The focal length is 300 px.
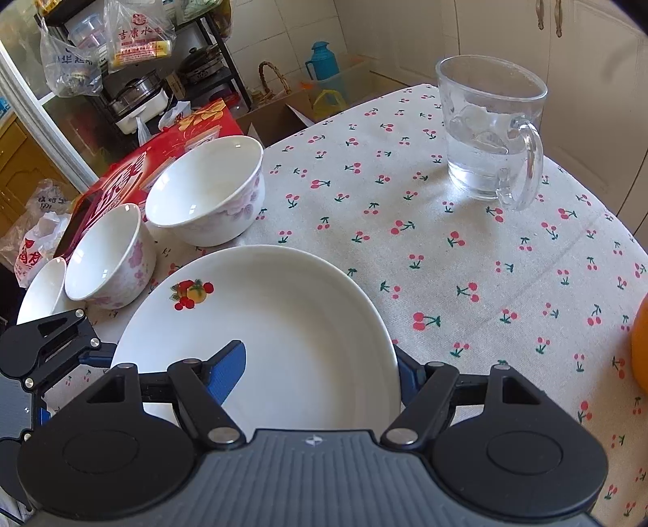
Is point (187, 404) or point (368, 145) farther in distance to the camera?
point (368, 145)

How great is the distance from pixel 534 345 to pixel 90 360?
0.29m

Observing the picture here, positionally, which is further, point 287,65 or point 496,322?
point 287,65

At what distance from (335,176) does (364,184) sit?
0.03 metres

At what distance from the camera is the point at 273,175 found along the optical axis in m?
0.28

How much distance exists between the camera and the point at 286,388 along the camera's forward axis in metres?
0.14

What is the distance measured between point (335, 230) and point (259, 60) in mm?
1539

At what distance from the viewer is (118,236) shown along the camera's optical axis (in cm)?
26.3

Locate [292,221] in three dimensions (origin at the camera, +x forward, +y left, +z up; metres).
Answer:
(0.242, 0.018, 0.046)

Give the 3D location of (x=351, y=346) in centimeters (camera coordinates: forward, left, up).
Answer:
(13.5, -1.7, -3.1)

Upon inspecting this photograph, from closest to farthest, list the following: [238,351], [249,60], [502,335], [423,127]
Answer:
1. [238,351]
2. [502,335]
3. [423,127]
4. [249,60]

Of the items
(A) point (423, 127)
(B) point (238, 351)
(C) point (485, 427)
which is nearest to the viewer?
(C) point (485, 427)

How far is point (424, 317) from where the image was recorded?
0.17m

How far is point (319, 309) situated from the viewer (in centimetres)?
14.9

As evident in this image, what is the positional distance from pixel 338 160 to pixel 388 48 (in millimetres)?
1318

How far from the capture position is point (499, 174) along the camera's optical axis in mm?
176

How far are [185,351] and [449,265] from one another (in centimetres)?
17.9

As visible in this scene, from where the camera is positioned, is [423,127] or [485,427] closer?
[485,427]

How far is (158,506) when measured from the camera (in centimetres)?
3.4

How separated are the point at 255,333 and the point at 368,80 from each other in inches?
63.62

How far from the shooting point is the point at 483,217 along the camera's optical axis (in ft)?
0.65

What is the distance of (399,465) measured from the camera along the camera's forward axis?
4.6 cm

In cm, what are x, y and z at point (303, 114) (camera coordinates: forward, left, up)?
(90.2, 3.7, 54.7)
